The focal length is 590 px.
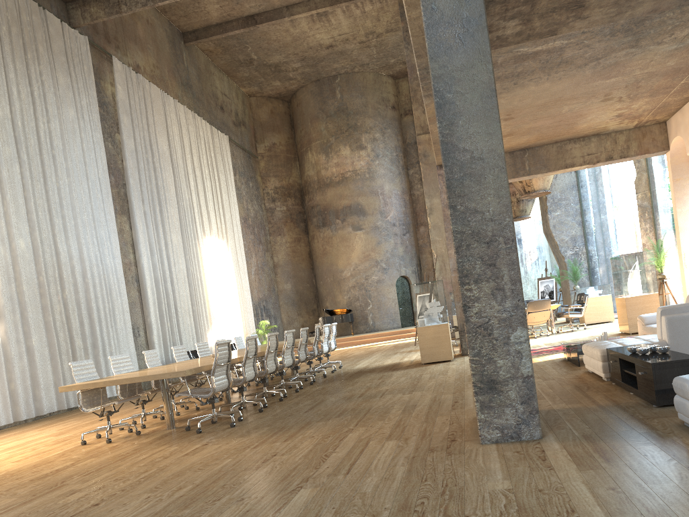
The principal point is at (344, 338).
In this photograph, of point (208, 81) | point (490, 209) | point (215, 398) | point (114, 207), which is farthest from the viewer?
point (208, 81)

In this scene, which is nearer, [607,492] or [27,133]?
[607,492]

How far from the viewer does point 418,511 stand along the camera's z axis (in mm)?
3150

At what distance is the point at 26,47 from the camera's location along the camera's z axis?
12072mm

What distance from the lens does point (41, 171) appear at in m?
12.0

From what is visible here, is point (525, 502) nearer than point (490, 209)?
Yes

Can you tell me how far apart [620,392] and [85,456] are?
5.52 m

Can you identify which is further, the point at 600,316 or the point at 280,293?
the point at 280,293

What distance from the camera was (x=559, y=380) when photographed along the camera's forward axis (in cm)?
694

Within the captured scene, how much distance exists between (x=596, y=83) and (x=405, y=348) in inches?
379

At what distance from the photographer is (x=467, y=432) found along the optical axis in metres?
4.88

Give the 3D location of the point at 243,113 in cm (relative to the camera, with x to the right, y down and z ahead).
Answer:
(-436, -968, 2545)

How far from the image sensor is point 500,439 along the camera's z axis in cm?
438

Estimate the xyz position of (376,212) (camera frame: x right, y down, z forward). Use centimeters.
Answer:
(139, -549, 2574)

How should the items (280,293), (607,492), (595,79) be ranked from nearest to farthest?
1. (607,492)
2. (595,79)
3. (280,293)

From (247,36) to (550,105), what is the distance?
15611mm

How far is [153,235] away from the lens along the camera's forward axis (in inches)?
631

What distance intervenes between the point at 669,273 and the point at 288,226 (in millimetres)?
15819

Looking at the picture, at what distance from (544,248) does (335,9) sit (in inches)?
500

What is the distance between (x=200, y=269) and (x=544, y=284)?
11.7 meters

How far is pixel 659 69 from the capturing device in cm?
812

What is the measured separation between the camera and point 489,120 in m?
4.26

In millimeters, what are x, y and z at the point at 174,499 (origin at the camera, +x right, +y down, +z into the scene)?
(-1178, 1114, 4101)
